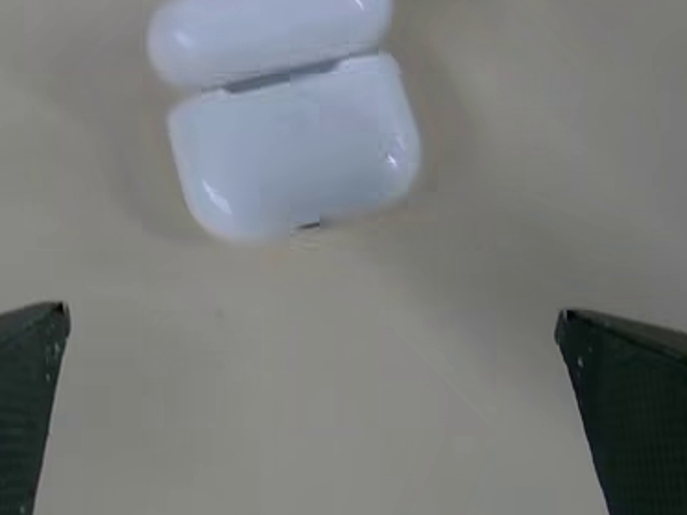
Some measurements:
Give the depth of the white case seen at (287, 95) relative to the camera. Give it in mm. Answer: 171
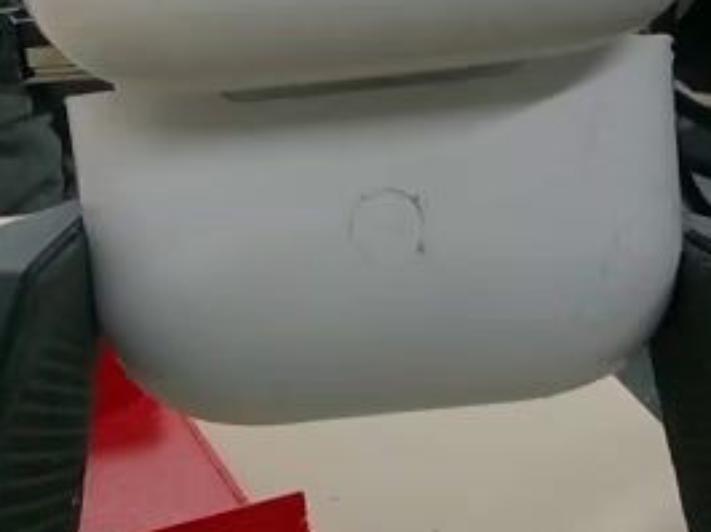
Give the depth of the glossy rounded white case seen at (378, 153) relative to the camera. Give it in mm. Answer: 84
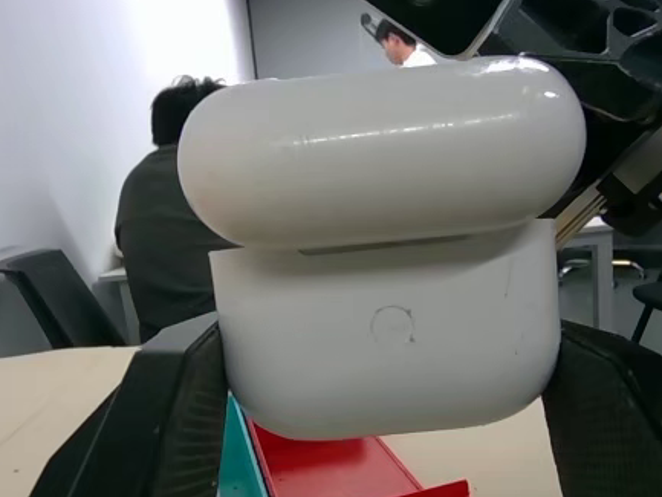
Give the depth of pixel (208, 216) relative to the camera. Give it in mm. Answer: 82
